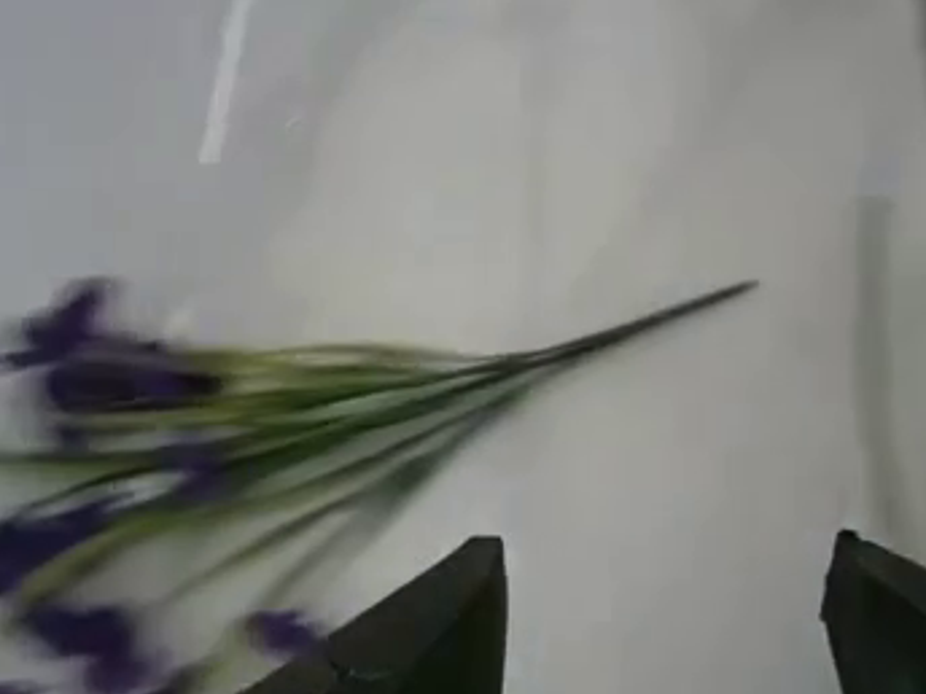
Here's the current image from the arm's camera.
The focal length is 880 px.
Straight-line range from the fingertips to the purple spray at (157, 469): 25.7 cm.
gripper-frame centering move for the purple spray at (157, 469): Left: 16.5 cm and down: 6.5 cm.
